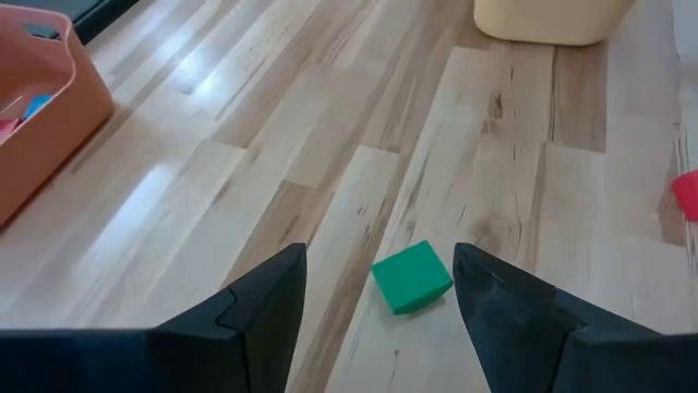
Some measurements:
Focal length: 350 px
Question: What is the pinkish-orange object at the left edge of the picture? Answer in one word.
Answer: Bin

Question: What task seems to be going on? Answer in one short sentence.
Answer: The gripper seems to be about to pick up a green block.

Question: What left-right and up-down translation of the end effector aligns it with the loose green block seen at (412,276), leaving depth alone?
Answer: Correction is 2.4 centimetres to the right and 5.3 centimetres down.

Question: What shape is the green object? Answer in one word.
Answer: Cube

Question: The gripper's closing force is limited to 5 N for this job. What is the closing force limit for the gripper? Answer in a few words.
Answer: 5 N

